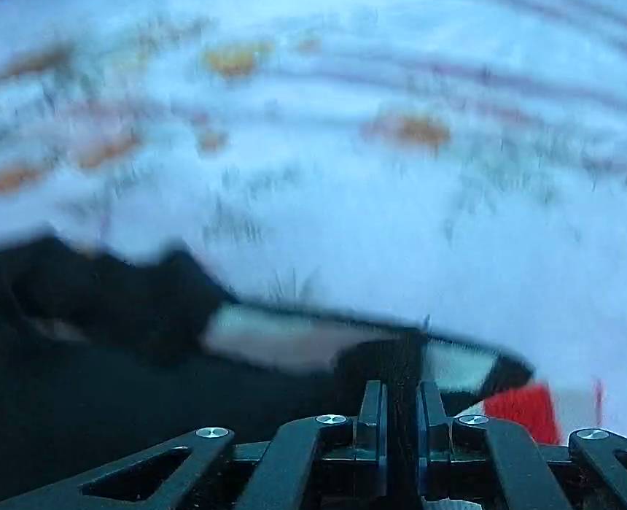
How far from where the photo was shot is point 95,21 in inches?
24.40

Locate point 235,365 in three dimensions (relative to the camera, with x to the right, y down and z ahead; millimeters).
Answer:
(-30, 41, 203)

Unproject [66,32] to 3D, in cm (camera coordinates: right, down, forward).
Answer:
(-32.5, -27.9, 60.7)

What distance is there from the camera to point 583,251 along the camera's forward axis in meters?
0.230

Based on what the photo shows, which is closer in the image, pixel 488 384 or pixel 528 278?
pixel 488 384

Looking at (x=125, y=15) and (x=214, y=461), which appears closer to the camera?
(x=214, y=461)

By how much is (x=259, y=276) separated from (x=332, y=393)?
75 millimetres

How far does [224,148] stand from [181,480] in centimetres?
27.7

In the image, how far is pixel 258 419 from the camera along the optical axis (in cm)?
17.3

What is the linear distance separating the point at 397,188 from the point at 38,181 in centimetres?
23.3

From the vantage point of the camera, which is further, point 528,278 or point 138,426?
point 528,278

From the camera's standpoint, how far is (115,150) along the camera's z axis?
0.346m

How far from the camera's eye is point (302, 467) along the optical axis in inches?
3.05

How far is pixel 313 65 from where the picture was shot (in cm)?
41.3

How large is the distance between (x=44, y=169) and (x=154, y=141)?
3.16 inches

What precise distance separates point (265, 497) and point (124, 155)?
31.0 cm

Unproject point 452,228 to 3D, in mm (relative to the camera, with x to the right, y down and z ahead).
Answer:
(65, -13, 250)

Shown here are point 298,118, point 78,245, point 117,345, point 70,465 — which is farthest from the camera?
point 298,118

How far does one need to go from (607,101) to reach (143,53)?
408 millimetres

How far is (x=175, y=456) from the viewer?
8.5 cm

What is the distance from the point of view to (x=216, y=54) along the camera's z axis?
0.456 metres

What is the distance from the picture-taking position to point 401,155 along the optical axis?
30.1 cm

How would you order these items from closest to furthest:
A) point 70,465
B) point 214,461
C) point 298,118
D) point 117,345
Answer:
point 214,461
point 70,465
point 117,345
point 298,118
